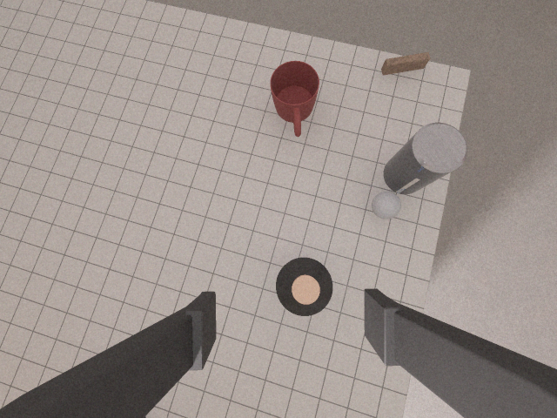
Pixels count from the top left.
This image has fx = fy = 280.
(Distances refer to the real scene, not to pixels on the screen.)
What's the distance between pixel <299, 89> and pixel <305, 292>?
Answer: 35.3 centimetres
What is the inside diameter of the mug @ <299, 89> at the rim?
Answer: 7.2 centimetres
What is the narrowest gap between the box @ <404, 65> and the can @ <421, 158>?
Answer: 15.1 centimetres
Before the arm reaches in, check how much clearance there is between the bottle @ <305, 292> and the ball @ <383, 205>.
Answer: 11.8 centimetres
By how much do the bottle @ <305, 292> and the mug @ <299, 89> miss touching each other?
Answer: 19.0 centimetres
